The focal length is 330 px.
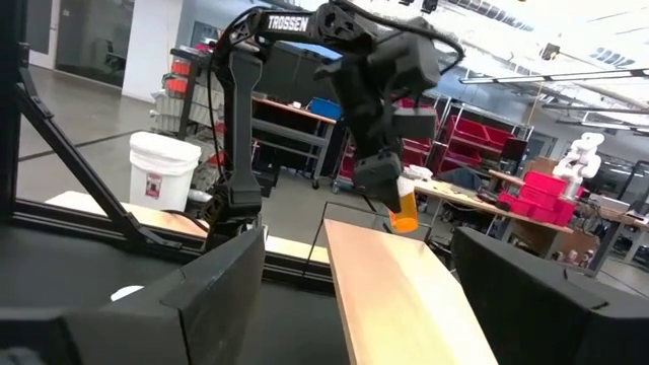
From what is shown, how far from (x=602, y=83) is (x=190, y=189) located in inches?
213.69

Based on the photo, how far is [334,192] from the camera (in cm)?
450.0

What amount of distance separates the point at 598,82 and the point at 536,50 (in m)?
0.987

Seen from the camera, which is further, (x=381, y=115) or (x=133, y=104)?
(x=133, y=104)

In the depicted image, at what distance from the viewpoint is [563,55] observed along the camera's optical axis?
14.592ft

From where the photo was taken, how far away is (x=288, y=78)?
4152mm

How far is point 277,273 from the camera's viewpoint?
2.002 feet

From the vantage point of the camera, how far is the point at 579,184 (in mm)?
2797

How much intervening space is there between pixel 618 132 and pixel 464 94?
2.202 m

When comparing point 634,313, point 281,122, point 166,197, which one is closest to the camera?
point 634,313

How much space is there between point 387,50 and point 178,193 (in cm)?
226.4

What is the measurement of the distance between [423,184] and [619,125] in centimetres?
400.0

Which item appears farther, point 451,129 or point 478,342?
point 451,129

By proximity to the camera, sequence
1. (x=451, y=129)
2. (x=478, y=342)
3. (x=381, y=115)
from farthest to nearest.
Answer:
(x=451, y=129), (x=381, y=115), (x=478, y=342)

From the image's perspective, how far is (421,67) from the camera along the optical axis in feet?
1.147

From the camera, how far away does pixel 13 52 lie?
18.58 inches

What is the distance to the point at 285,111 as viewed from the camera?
165.62 inches

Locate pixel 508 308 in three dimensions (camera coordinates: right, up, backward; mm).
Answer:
(44, -30, -78)

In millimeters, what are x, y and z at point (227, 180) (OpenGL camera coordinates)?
(-172, 5, -571)

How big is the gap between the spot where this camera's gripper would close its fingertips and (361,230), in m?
0.461

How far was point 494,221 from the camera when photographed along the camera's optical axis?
117.82 inches

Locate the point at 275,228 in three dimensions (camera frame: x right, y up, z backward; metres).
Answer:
(-0.447, -0.394, -2.887)

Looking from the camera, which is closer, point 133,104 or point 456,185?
point 456,185

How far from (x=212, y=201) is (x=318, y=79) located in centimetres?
30.4

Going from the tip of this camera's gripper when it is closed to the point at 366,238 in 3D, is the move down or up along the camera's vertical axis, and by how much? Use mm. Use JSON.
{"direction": "down", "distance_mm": 71}

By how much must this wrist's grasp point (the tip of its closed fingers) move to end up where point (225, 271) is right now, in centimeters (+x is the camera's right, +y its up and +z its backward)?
(-3.3, -0.1, 3.5)

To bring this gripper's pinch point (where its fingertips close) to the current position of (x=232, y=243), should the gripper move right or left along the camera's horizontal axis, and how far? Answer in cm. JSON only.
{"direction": "left", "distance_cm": 3.6}
